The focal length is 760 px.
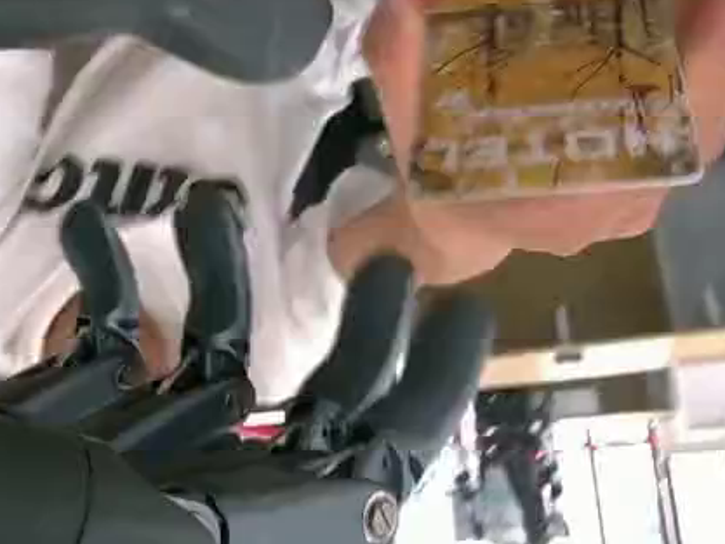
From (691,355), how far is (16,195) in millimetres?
2322

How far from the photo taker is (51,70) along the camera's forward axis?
70.6 cm

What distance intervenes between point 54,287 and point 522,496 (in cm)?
389.0

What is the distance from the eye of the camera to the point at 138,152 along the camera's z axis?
73.4cm

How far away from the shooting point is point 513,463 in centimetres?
425.2

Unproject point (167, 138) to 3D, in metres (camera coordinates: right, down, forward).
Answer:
(-0.195, -0.134, 0.748)

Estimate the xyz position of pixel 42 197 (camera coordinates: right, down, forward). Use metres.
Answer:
(-0.302, -0.071, 0.697)

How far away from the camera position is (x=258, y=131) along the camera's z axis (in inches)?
31.59

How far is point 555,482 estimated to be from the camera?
4.17 m

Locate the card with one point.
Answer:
(548,75)

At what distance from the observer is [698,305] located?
2.63 metres

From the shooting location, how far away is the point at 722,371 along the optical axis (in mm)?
2571

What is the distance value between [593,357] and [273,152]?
1.89 meters

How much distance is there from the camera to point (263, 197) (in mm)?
799
